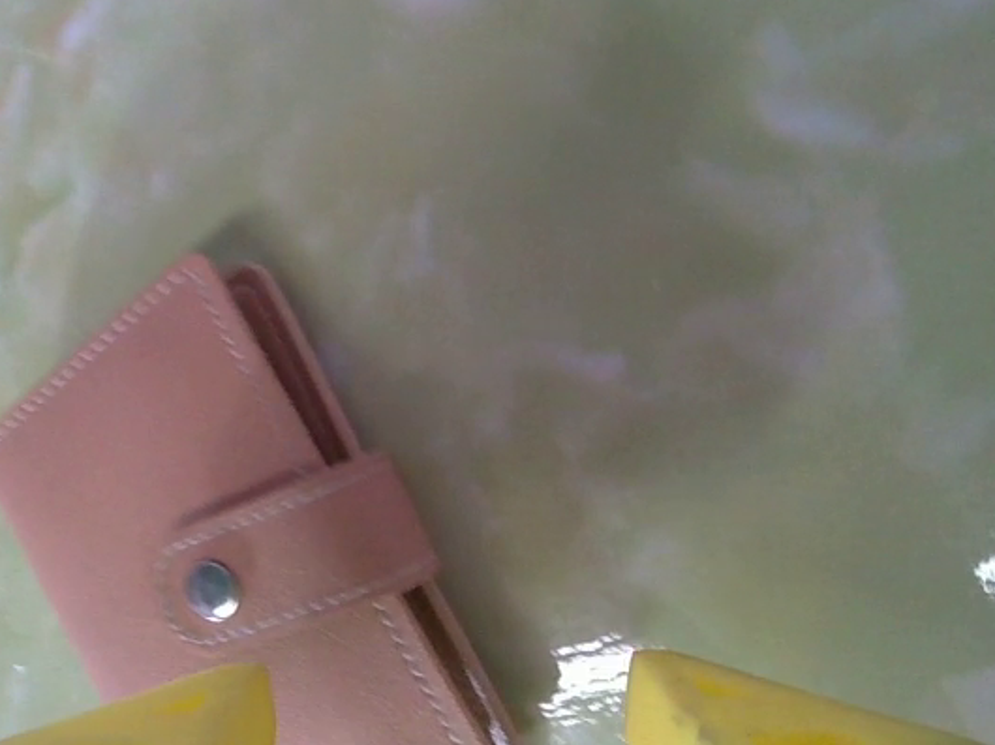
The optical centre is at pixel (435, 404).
vector from the fingertips to the round metal snap, camera axes (x right, y down, z forward), in centimeters? (-3.8, -0.6, 2.7)
